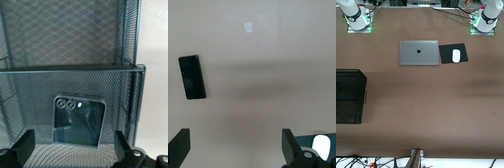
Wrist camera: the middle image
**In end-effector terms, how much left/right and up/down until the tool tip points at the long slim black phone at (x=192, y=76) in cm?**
17.8cm to the left, then 1.7cm up

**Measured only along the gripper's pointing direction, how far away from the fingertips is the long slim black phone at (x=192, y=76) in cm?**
38.4cm

